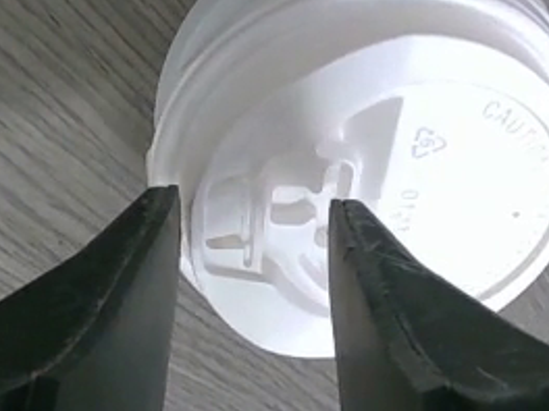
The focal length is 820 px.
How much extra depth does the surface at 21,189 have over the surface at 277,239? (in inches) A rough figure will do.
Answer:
about 1 in
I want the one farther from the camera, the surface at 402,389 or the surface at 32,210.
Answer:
the surface at 32,210
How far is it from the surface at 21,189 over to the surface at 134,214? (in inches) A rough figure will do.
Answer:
about 2 in
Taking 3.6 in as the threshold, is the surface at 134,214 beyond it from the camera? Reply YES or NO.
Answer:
YES
